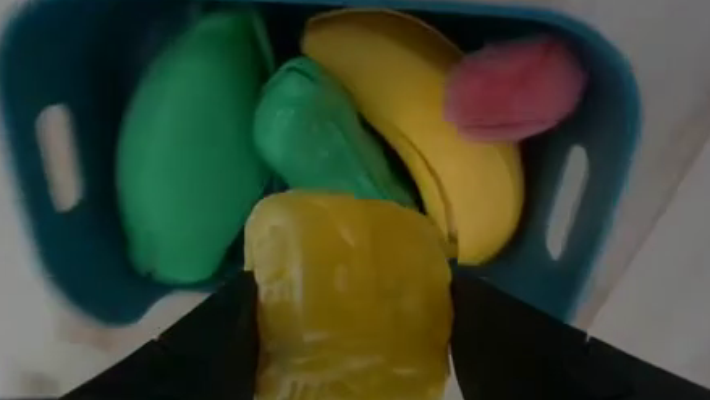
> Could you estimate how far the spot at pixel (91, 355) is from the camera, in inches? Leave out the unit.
9.9
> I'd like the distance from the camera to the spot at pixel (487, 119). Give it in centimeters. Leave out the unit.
13.6
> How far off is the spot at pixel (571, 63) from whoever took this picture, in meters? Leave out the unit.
0.127
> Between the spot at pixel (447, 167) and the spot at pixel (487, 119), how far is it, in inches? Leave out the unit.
0.7
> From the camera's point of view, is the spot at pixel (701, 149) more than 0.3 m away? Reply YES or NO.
NO.
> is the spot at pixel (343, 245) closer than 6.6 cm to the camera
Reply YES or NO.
NO.
